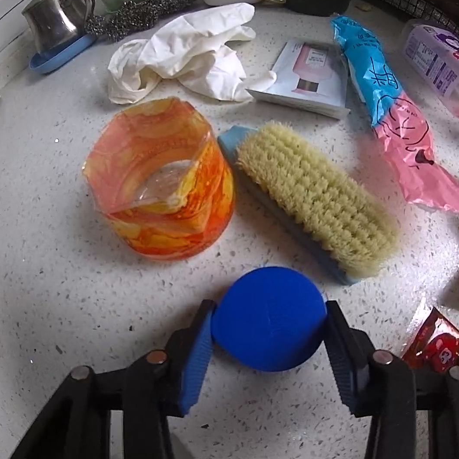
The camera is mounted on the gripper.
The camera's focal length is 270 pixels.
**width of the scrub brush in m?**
0.04

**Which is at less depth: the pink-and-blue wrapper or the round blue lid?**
round blue lid

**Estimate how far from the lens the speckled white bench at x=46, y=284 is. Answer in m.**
0.12

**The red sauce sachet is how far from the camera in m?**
0.11

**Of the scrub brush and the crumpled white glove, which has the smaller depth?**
scrub brush

